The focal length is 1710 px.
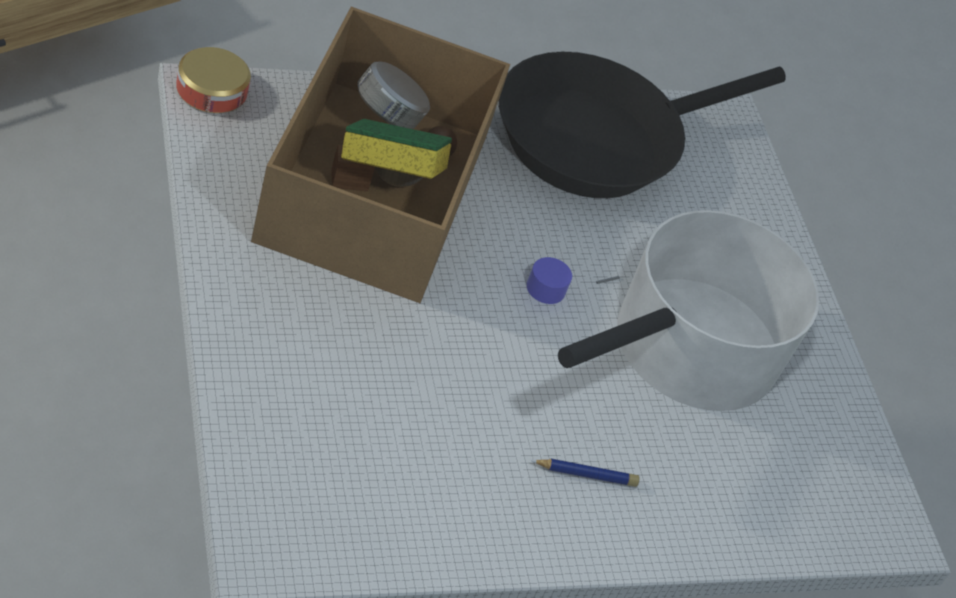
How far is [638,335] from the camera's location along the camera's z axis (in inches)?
69.61

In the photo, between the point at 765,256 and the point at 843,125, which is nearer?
the point at 765,256

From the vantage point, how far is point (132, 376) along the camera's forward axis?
2.54m

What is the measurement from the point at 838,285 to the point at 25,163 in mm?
1419

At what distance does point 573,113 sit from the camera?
2.16 metres

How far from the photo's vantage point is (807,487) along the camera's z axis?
6.059 feet

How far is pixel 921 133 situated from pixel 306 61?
1.24 metres

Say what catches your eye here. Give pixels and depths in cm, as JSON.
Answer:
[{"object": "marker", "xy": [589, 472], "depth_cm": 177.4}, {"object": "cylinder", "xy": [549, 280], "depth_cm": 191.9}]

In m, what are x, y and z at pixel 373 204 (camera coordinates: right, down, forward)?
(-0.110, -0.100, 1.802)

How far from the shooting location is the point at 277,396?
175.6cm

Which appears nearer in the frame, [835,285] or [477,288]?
[477,288]

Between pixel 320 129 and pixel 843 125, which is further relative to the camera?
pixel 843 125

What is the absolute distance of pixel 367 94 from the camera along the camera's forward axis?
1.95 metres

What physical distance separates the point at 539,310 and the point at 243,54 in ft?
4.35

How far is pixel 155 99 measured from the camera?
115.74 inches

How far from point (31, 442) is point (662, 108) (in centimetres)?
101.0

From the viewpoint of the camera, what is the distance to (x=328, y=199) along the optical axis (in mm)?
1813

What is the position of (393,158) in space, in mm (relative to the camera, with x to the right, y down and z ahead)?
(-93, -155, 1878)
